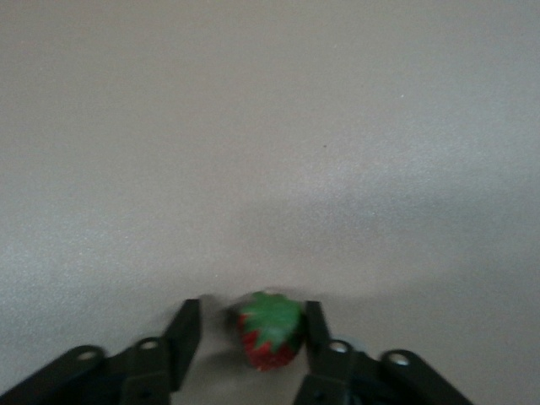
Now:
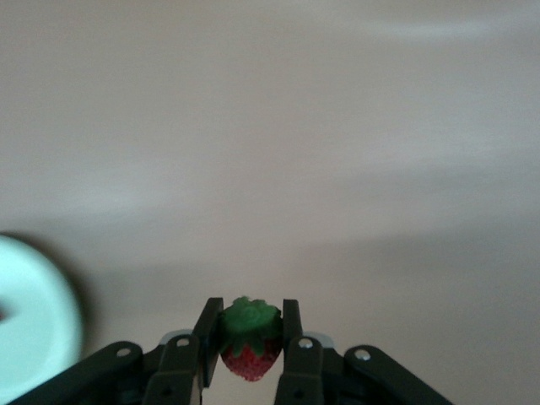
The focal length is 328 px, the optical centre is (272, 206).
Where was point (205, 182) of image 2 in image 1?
out of view
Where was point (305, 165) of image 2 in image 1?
[12, 121]
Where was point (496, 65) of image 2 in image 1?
out of view
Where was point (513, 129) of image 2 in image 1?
[399, 16]
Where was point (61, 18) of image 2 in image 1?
out of view
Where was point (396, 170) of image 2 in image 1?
[197, 109]
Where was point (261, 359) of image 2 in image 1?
moved
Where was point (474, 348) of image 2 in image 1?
out of view
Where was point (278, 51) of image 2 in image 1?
out of view
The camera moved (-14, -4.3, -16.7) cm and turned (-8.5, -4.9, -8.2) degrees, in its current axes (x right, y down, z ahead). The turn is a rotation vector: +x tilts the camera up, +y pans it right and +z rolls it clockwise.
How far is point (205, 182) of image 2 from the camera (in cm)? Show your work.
Same point in image 1: out of view, so can't triangulate
Depth by eye: about 33.2 cm
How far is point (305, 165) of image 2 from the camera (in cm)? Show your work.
Same point in image 1: (12, 121)
Lens distortion: small
Corrected for the turn = (12, 121) rotated by (8.5, 4.9, 8.2) degrees = (59, 39)
Parallax in x = 59 - 305 = -246 px
Pixels from centre = 59 - 272 = -213 px
Depth = (focal length * move right - pixels from centre * move ahead) / parallax = (328 * (-14) - (-213) * (-16.7)) / (-246) = (-4592 - 3557.1) / (-246) = -8149.1 / (-246) = 33.1 cm
